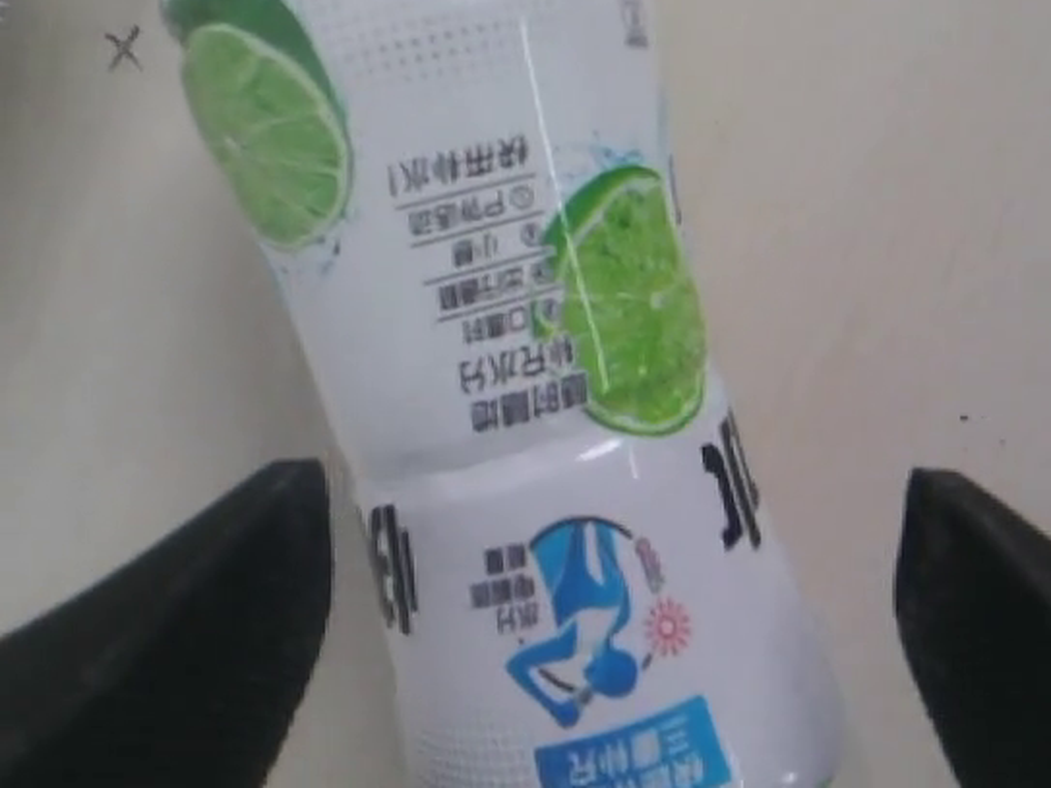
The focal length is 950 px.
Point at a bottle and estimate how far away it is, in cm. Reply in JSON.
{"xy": [419, 70], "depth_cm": 11.7}
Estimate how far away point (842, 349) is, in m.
0.187
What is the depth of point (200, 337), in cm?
19.0
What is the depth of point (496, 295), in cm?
12.1
